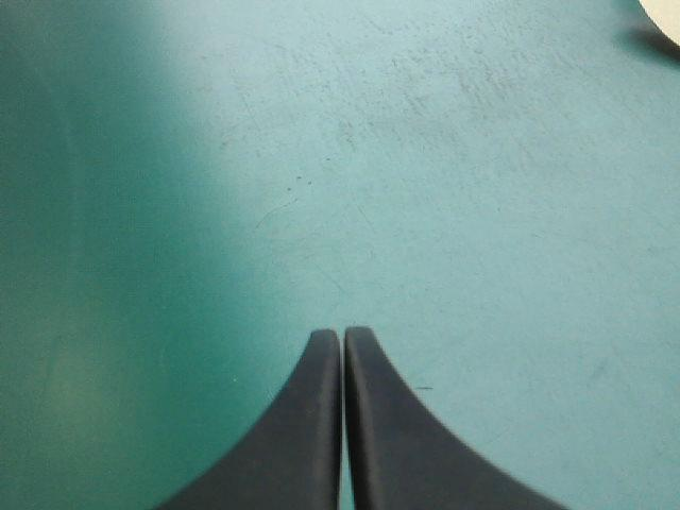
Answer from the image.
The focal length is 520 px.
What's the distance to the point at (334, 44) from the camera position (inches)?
20.1
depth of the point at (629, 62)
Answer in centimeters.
46.1
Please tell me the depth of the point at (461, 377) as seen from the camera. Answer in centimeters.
30.2
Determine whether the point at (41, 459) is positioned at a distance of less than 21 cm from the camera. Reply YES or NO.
NO
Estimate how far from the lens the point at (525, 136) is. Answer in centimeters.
41.6
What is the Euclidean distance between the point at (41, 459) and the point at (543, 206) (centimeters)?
34.9
